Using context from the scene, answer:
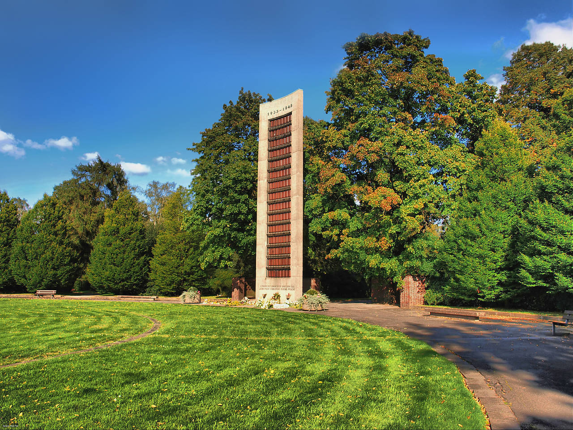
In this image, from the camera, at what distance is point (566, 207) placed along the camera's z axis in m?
18.7

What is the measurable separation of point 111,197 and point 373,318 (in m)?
47.2

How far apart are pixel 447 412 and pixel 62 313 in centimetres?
1908

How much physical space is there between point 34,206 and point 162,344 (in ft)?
127

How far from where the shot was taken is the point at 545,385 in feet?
24.1

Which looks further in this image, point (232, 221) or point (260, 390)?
point (232, 221)

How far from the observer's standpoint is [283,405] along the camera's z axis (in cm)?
602

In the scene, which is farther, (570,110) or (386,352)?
(570,110)

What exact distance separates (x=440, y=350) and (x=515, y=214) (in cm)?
1505

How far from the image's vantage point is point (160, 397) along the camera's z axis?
20.7 ft

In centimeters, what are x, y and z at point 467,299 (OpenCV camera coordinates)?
(1144, 533, 2305)

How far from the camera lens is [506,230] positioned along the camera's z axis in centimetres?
2180

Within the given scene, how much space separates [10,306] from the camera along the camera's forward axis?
22.4 m

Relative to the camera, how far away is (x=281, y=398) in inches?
250

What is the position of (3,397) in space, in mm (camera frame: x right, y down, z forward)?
(-4895, 3157, 6289)

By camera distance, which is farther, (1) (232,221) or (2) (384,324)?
(1) (232,221)

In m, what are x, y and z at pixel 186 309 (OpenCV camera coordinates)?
(-6.05, 5.72, 22.02)

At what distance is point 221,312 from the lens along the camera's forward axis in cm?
1994

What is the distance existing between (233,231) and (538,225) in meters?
22.7

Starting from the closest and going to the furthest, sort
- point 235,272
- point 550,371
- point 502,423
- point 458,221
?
point 502,423
point 550,371
point 458,221
point 235,272

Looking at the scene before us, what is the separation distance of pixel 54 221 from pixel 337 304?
33197 mm

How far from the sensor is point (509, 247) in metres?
21.7

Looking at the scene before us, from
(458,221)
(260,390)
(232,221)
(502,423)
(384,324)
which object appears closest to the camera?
(502,423)
